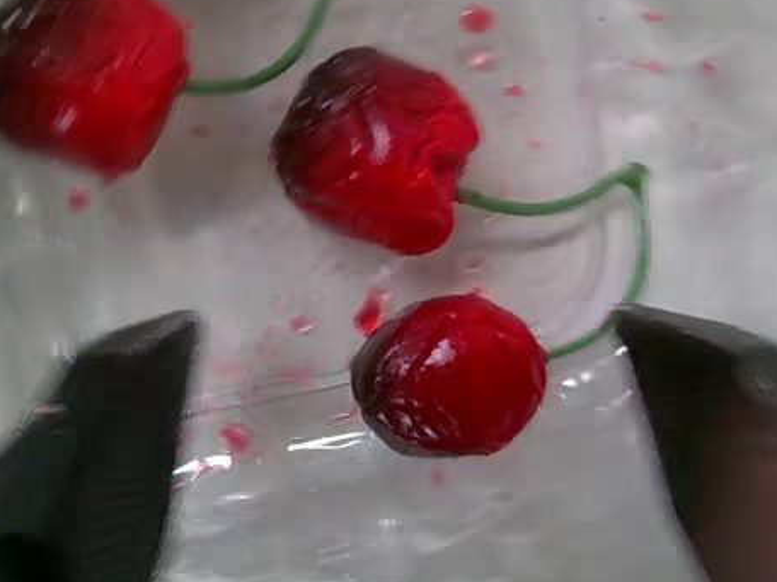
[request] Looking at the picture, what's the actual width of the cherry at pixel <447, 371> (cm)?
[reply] About 2.9 centimeters.
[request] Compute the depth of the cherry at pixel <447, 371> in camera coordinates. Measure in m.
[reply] About 0.099 meters.
